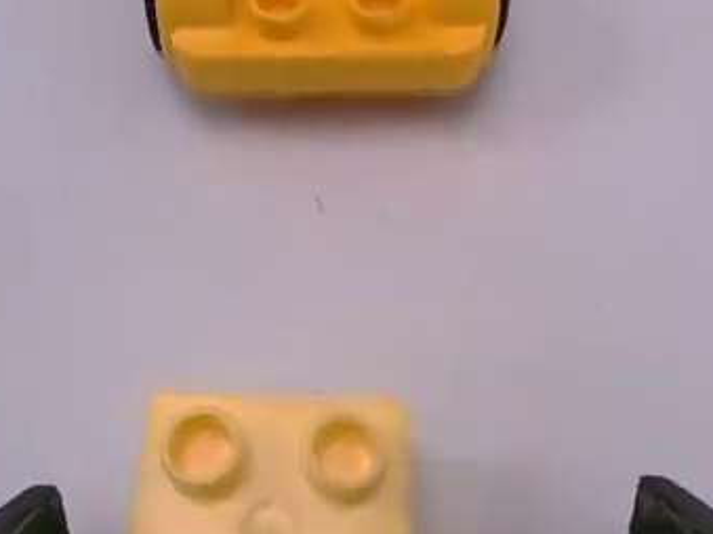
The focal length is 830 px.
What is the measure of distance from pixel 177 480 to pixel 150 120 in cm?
7.7

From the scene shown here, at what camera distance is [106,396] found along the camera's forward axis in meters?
0.121

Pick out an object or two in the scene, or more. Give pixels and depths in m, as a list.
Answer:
- loose yellow block [270, 530]: 0.089 m

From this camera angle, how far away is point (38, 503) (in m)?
0.088

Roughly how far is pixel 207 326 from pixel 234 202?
2.3 cm

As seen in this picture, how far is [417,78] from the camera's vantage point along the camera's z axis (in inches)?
5.28

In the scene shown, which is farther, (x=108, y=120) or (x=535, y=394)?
(x=108, y=120)

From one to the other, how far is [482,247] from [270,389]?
4.1 centimetres

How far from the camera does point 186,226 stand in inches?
5.31

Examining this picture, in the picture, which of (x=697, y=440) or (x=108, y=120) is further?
(x=108, y=120)

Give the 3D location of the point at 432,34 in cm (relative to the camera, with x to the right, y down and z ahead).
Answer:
(1.2, -3.7, 13.1)

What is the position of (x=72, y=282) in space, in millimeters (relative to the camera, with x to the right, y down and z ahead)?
(-45, 2, 129)

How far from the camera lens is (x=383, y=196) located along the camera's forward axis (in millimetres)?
139

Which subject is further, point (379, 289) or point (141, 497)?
point (379, 289)

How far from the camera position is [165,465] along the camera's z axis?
8.9cm

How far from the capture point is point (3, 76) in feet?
0.489

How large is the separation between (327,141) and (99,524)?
0.071 m

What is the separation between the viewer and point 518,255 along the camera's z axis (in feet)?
0.440
